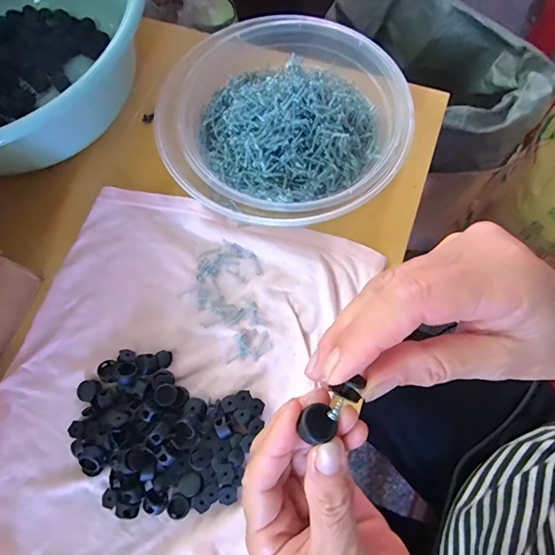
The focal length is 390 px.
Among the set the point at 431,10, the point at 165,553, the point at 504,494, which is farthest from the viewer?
the point at 431,10

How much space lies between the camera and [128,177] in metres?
0.40

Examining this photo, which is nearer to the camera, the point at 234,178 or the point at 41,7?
the point at 234,178

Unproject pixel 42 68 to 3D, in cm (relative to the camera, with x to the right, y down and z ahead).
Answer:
(-24.7, -21.9, 41.6)

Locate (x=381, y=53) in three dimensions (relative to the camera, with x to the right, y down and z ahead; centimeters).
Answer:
(9.7, -21.1, 37.6)

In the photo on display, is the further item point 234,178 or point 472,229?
point 234,178

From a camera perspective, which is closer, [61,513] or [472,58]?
[61,513]

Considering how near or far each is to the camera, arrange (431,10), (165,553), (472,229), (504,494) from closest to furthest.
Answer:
(472,229)
(165,553)
(504,494)
(431,10)

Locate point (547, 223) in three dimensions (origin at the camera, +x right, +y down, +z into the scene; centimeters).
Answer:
(47.0, -9.4, 69.6)

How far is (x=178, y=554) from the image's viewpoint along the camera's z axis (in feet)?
0.93

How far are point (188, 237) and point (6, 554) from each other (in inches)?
11.02

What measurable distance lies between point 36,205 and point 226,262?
0.637ft

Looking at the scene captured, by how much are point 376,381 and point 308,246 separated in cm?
20.9

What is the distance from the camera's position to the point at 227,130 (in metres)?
0.36

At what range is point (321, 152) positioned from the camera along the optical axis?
1.152 ft

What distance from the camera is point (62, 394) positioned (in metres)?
0.32

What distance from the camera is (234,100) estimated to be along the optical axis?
359 mm

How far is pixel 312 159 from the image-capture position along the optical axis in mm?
350

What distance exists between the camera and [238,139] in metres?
0.36

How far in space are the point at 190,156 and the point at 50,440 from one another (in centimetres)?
26.3

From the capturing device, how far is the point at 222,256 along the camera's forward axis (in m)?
0.36

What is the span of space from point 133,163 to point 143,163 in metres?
0.01

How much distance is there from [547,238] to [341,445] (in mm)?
721
